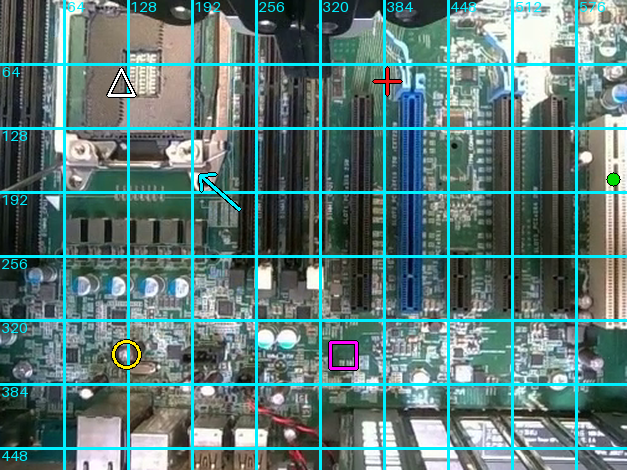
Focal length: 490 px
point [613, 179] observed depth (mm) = 186
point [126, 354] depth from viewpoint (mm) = 206
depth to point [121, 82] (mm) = 214
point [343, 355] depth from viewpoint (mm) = 211
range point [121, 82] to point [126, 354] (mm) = 115
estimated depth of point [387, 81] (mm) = 207
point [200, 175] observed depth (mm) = 213
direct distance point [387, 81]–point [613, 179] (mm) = 101
